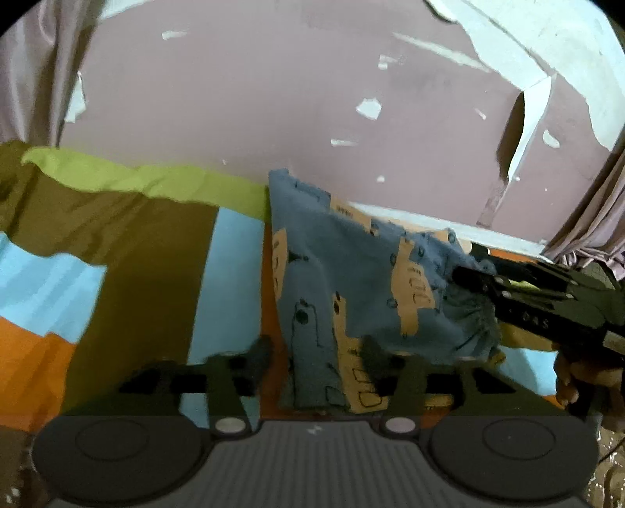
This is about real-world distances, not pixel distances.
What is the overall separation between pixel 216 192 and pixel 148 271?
0.093 meters

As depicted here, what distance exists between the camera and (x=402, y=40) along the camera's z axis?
217 millimetres

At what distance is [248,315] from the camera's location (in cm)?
17.6

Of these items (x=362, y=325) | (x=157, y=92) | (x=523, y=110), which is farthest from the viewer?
(x=523, y=110)

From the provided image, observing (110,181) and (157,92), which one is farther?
(157,92)

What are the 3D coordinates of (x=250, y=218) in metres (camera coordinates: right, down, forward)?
(-0.053, -0.041, 0.224)

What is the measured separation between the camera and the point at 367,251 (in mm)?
207

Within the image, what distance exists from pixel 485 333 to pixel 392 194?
0.219 metres

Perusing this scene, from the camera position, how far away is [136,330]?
0.468ft

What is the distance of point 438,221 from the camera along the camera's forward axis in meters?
0.407

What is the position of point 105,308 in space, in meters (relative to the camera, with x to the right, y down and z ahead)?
(-0.128, 0.023, 0.141)

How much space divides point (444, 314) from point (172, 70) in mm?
327

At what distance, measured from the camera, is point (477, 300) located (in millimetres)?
228

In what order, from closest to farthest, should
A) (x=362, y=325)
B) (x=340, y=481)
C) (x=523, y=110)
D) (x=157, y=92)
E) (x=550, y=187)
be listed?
(x=340, y=481) → (x=362, y=325) → (x=157, y=92) → (x=523, y=110) → (x=550, y=187)

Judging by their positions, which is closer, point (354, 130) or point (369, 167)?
point (354, 130)

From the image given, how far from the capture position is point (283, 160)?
300 millimetres

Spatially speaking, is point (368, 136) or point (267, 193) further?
point (368, 136)

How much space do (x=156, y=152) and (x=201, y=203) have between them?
11.7cm

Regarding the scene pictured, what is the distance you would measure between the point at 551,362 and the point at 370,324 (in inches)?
11.26

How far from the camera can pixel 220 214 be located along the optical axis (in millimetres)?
212

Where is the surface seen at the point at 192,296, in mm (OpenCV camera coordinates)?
(-77, 16, 168)

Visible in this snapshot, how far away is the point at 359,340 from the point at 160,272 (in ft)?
0.443

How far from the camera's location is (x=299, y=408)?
0.124m
